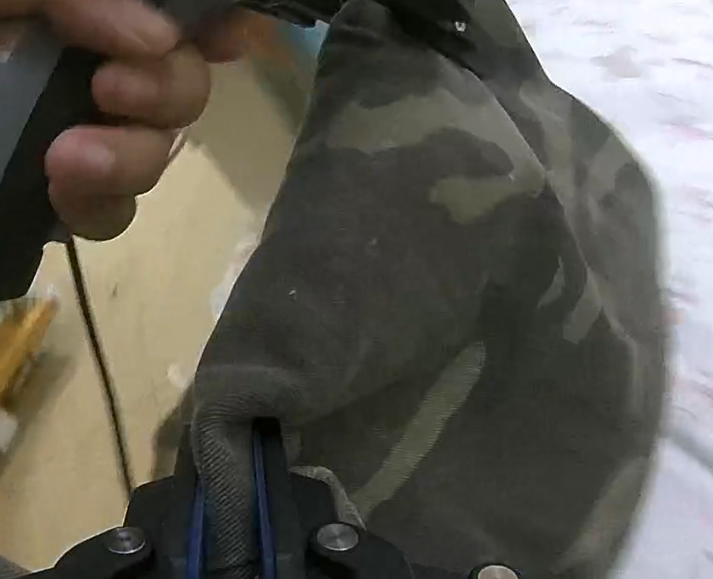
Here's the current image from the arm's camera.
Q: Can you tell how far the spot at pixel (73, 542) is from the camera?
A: 89.9 cm
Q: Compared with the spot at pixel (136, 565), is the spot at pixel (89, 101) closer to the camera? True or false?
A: false
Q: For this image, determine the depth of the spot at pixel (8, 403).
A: 129.7 cm
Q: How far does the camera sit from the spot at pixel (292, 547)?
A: 7.5 cm
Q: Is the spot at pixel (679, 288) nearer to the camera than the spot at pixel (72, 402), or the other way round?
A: the spot at pixel (679, 288)
